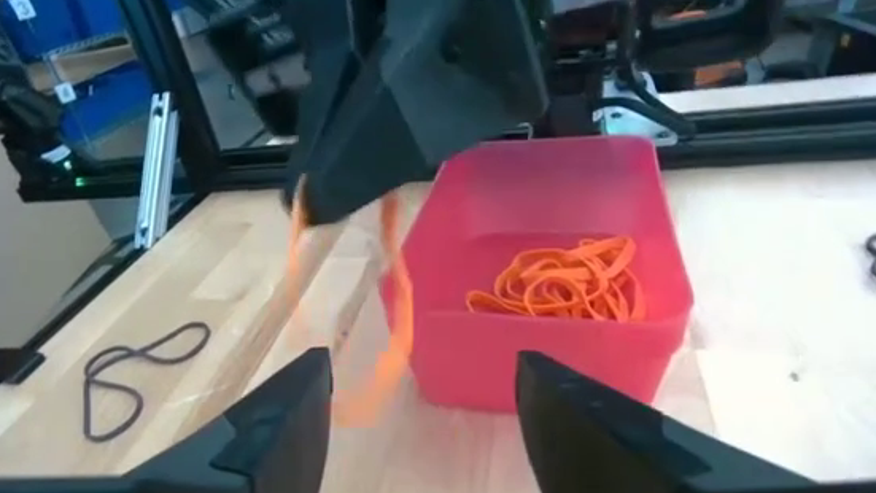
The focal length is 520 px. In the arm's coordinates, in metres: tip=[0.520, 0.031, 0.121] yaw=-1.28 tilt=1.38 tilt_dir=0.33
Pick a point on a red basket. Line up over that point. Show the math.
Red basket: at (549, 337)
Spot straight below the gripper: below the picture
Offset right in the picture ≈ 0.045 m
Offset up in the picture ≈ 0.081 m
Picture right, in the arm's axes = (cos(yaw), sin(yaw)) = (cos(-1.28), sin(-1.28)) = (0.287, -0.958)
Picture up, in the arm's axes = (-sin(yaw), cos(yaw)) = (0.958, 0.287)
Move = offset right × picture right + offset up × picture up = 0.045 × (0.287, -0.958) + 0.081 × (0.958, 0.287) = (0.091, -0.020) m
New position = tip + move = (0.520, 0.031) + (0.091, -0.020) = (0.611, 0.011) m
Distance to move = √(0.091² + (-0.020)²) = 0.093 m
Lined up already (within 0.02 m)? 0.093 ≥ 0.02, so no
